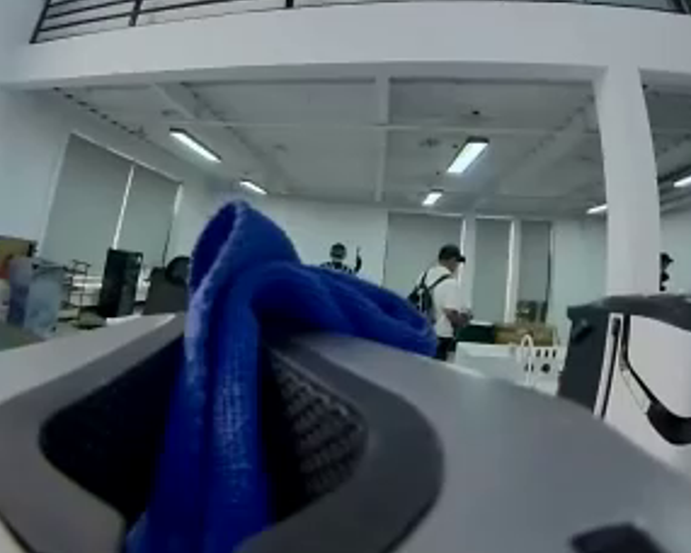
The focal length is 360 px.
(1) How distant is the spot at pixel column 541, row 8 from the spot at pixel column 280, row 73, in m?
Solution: 1.844 m
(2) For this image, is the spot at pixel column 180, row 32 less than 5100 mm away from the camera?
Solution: Yes
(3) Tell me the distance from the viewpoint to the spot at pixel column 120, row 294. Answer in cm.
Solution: 487.9 cm
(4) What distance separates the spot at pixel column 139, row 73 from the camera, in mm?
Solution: 2240 mm
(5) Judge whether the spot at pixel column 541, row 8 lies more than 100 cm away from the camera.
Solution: Yes
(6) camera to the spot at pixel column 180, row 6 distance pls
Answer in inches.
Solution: 91.2 in
